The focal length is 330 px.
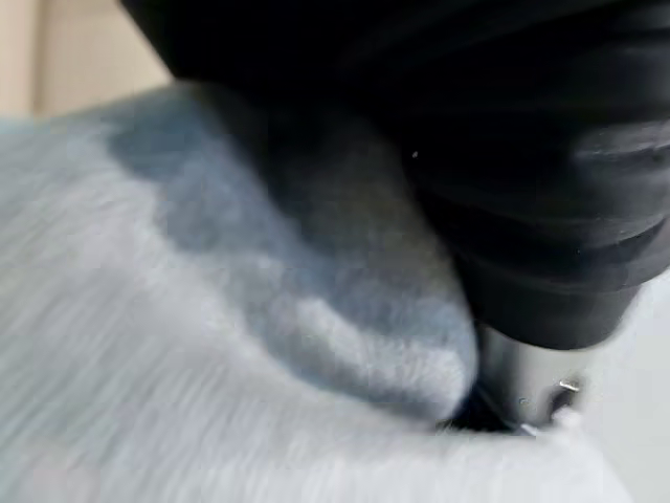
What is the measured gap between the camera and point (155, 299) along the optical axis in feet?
0.209

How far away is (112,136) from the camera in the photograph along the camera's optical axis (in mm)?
72

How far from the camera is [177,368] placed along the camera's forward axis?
6.0cm

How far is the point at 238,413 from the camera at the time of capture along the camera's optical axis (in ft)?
0.199

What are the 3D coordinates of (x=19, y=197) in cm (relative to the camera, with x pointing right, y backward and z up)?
(-6.1, -6.2, 1.4)

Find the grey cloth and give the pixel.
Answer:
(210,345)

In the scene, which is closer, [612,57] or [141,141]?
[612,57]

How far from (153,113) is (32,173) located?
1.06 inches

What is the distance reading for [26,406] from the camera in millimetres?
50

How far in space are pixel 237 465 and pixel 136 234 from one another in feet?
0.158

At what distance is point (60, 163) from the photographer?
0.217ft

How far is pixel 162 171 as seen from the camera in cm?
7.2

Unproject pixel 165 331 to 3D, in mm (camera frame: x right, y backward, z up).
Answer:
(-33, -62, -12)

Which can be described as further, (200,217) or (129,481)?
(200,217)

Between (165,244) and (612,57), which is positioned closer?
(612,57)

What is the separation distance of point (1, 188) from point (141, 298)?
34mm

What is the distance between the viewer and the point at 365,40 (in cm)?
6.2

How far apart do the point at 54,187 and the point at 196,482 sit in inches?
2.41
